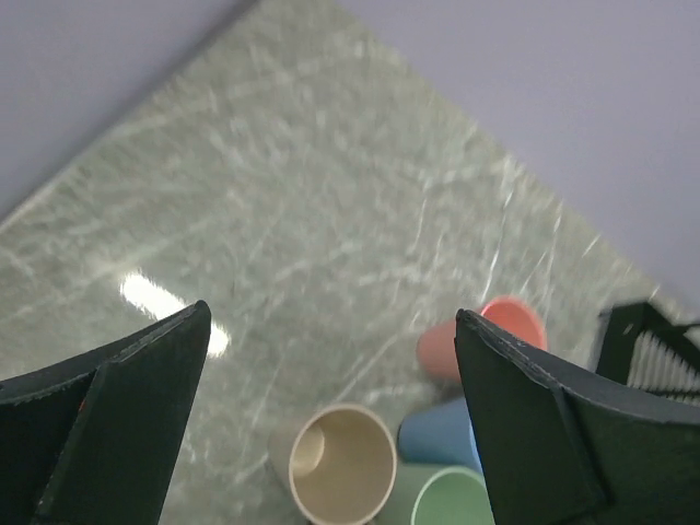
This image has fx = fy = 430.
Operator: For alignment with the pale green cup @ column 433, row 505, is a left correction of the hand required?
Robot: no
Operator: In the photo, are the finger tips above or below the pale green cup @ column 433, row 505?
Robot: above
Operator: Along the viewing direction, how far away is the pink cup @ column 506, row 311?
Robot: 43.6 centimetres
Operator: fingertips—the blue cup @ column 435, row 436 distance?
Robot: 31.0 centimetres
